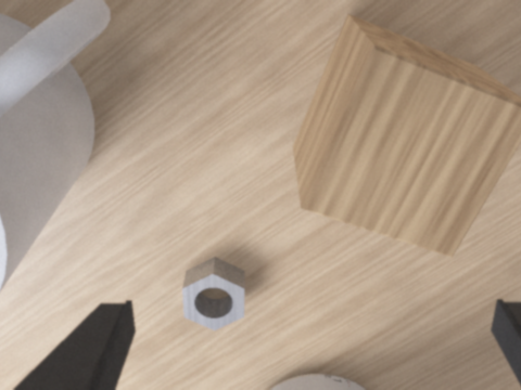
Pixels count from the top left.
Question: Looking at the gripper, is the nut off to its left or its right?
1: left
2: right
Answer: 1

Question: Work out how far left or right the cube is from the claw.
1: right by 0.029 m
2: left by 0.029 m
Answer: 1

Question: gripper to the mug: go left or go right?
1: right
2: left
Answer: 2

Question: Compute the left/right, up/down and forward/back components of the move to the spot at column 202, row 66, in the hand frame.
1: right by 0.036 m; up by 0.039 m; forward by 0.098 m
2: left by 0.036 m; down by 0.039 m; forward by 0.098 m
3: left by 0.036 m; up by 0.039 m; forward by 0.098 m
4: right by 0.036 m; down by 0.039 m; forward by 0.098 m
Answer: 3

